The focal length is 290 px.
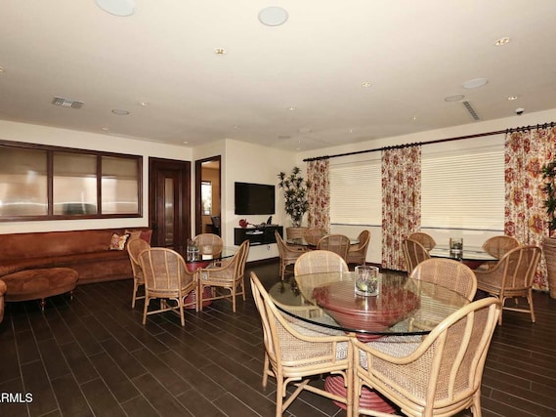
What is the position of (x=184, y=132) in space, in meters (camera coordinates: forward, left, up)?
(5.95, 1.95, 1.59)

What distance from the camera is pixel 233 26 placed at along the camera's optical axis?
2.50m

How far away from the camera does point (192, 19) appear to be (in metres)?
2.39

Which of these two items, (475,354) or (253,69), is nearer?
(475,354)

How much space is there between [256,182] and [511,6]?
5501mm

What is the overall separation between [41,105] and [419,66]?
17.4 ft

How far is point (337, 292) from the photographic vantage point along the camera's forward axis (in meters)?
2.21

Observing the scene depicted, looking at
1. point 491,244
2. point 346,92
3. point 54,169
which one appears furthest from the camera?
point 54,169

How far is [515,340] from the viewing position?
3028 millimetres

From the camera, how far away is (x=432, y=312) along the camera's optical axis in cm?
188

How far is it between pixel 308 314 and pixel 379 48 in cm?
260

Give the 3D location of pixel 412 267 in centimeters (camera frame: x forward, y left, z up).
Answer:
(405, -189, -82)

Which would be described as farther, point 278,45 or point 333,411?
point 278,45

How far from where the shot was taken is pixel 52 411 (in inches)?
77.8

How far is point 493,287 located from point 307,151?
18.0 feet

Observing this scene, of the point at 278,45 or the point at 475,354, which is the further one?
the point at 278,45

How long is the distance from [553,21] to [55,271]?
21.0ft

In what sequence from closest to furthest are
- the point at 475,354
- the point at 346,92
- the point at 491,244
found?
the point at 475,354, the point at 346,92, the point at 491,244

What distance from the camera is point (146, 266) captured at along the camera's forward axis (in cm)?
334

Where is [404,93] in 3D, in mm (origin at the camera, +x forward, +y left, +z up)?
(3961, -1729, 1583)

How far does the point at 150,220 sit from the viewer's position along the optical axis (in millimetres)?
6916

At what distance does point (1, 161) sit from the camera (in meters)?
5.13

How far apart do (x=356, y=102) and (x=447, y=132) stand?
258 centimetres
